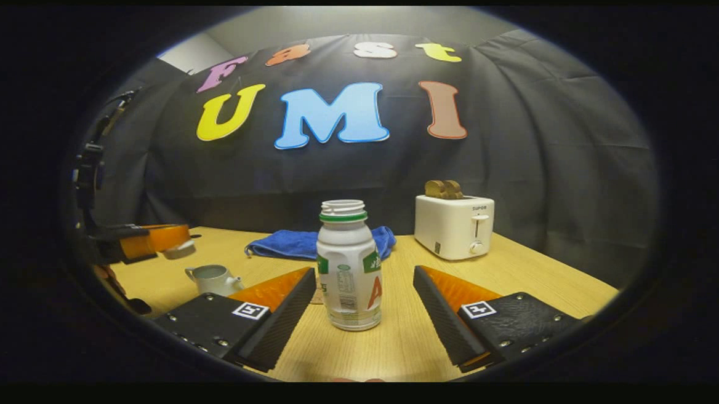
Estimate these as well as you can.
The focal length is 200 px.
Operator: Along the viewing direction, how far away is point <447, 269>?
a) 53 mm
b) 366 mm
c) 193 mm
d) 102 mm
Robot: b
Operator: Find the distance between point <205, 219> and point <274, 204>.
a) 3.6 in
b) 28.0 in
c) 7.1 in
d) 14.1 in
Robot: d
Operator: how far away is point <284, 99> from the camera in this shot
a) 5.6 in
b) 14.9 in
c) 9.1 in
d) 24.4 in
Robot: d
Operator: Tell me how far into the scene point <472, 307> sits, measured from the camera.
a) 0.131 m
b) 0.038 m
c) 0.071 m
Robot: c
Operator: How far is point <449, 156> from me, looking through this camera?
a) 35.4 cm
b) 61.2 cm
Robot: b
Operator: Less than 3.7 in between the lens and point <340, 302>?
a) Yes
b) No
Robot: b
